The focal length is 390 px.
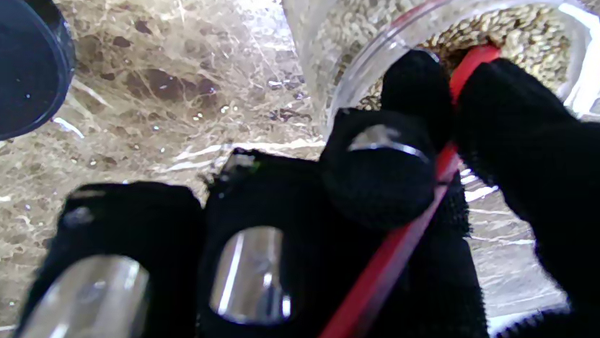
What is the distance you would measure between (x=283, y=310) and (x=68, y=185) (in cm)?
20.6

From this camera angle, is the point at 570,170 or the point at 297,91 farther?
the point at 297,91

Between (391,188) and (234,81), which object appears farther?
(234,81)

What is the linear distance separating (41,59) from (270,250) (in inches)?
5.43

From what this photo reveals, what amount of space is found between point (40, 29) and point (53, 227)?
0.148 metres

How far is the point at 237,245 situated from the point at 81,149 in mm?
176

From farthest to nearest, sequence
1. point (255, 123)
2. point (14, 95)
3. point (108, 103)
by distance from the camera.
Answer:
point (255, 123) > point (108, 103) > point (14, 95)

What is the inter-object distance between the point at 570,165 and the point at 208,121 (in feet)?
0.574

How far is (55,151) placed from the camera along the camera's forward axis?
0.684ft

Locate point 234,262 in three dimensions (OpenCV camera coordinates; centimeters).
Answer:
(-1.0, 1.4, 6.5)

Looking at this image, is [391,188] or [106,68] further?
[106,68]

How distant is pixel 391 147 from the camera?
6.5 cm

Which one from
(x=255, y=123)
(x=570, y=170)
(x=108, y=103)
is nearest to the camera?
(x=570, y=170)

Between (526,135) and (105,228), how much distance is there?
0.076 m

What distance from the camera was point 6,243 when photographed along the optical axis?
0.850 feet

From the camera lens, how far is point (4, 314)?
0.324 meters

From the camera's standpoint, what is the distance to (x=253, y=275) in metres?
0.064

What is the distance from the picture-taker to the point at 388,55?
91 mm

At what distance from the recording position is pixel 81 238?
6.6 cm

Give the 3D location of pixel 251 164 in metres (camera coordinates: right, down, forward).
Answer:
(-0.009, -0.001, 0.075)

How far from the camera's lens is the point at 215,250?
6.7 cm

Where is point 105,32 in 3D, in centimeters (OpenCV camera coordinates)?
(-7.8, -5.5, 16.4)

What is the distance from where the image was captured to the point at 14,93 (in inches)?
6.45
